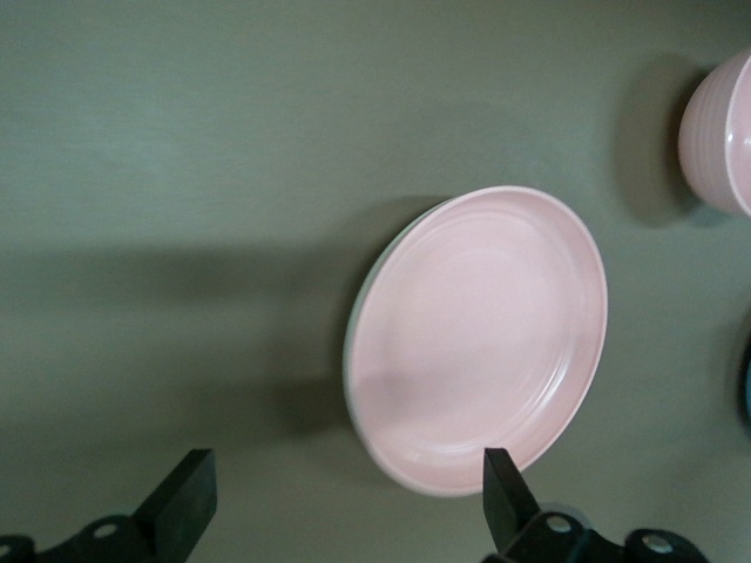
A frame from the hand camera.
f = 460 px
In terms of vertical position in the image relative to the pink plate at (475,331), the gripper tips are further down.
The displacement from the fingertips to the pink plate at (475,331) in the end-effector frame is 7 cm right, 2 cm up and 14 cm forward.
